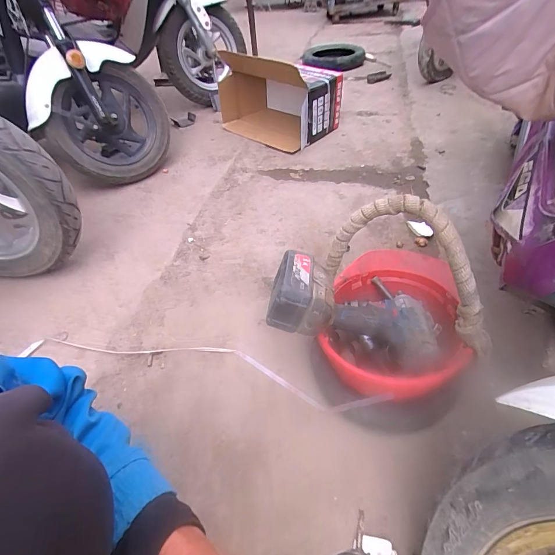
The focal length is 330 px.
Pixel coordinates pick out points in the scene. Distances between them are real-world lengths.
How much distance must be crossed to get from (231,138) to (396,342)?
1.130m

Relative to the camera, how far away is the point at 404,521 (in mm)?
445

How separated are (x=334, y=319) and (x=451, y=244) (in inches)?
6.74

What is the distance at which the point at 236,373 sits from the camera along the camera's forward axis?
0.618m

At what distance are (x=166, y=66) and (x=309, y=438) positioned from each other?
1.519 metres

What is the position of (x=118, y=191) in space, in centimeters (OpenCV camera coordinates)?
(-51.0, -27.6, 107.1)

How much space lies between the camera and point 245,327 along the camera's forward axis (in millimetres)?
689

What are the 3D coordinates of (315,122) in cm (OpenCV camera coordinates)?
(13.6, -55.5, 119.2)

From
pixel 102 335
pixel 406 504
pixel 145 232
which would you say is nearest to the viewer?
pixel 406 504

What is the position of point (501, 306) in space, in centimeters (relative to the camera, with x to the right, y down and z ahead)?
(44.9, 5.8, 66.9)

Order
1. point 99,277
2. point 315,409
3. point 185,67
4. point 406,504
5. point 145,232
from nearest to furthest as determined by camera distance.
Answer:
point 406,504, point 315,409, point 99,277, point 145,232, point 185,67

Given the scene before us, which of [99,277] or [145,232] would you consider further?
[145,232]

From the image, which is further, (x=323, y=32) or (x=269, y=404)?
(x=323, y=32)

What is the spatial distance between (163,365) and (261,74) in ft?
3.395

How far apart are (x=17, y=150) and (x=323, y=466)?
749 millimetres

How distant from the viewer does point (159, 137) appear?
3.621ft

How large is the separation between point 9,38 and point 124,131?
0.403 m

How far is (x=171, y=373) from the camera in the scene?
24.98 inches

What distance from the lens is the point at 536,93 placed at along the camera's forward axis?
389mm

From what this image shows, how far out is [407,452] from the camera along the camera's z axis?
0.494 metres

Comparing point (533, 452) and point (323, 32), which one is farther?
point (323, 32)

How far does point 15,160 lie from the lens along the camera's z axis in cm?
60.4

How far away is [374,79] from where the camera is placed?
164.6 cm
